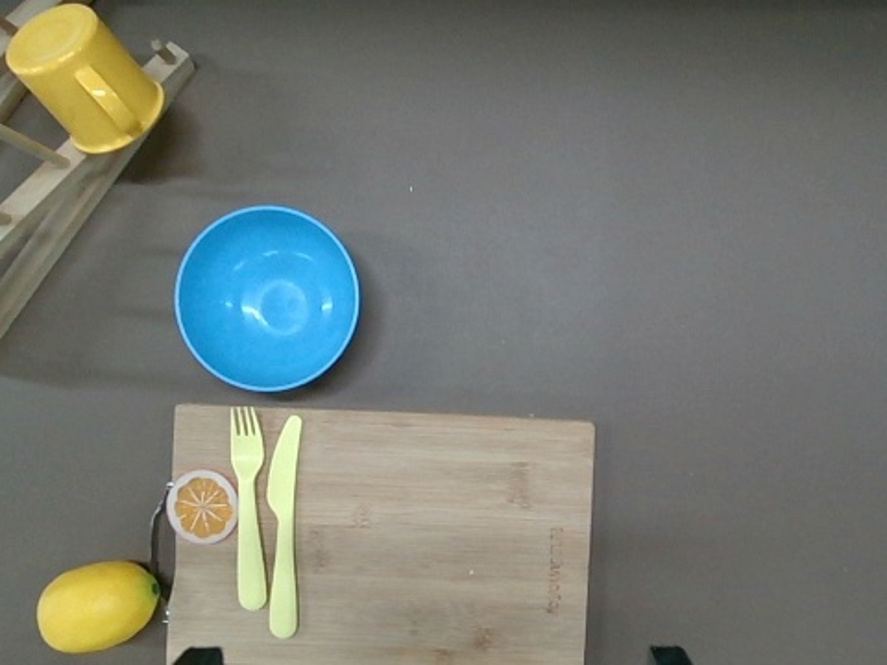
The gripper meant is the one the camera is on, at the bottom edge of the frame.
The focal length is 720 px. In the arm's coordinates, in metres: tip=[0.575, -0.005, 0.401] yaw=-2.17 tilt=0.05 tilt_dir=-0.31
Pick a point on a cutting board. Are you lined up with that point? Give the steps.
Cutting board: pixel (446, 523)
Going straight down, the gripper lands at: (477, 450)
Gap right in the picture ≈ -0.025 m
Gap up in the picture ≈ -0.057 m
Picture right, in the arm's axes = (cos(yaw), sin(yaw)) = (cos(-2.17), sin(-2.17)) = (-0.564, -0.826)
Picture up, in the arm's axes = (-sin(yaw), cos(yaw)) = (0.826, -0.564)
Move = gap right · picture right + gap up · picture up = -0.025 · (-0.564, -0.826) + (-0.057) · (0.826, -0.564) = (-0.033, 0.053) m
New position = tip + move = (0.575, -0.005) + (-0.033, 0.053) = (0.542, 0.048) m
Length of the move = √((-0.033)² + 0.053²) = 0.062 m
Lined up (within 0.02 m)? 0.062 ≥ 0.02, so no
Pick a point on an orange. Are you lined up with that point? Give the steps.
Orange: pixel (204, 503)
Going straight down, the gripper lands at: (477, 450)
Gap right in the picture ≈ -0.214 m
Gap up in the picture ≈ -0.037 m
Picture right, in the arm's axes = (cos(yaw), sin(yaw)) = (cos(-2.17), sin(-2.17)) = (-0.564, -0.826)
Picture up, in the arm's axes = (-sin(yaw), cos(yaw)) = (0.826, -0.564)
Move = gap right · picture right + gap up · picture up = -0.214 · (-0.564, -0.826) + (-0.037) · (0.826, -0.564) = (0.090, 0.198) m
New position = tip + move = (0.575, -0.005) + (0.090, 0.198) = (0.665, 0.193) m
Length of the move = √(0.090² + 0.198²) = 0.217 m
Lined up (within 0.02 m)? 0.217 ≥ 0.02, so no
